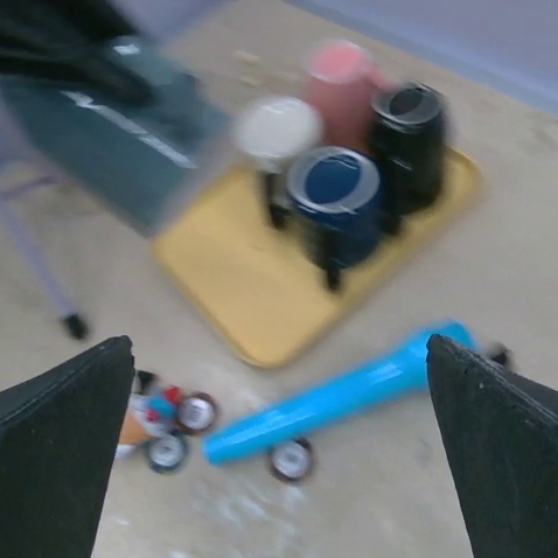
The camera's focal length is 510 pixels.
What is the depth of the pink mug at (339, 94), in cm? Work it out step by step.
Physical size ≈ 9.5 cm
Opposite edges: (324, 139), (357, 45)
Size in the image = sqrt((357 - 324)^2 + (139 - 45)^2) = 100 px
Distance = focal length * physical size / size in the image = 510 * 9.5 / 100 = 48.5 cm
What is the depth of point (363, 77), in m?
0.48
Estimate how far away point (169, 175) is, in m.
0.25
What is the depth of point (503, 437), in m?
0.10
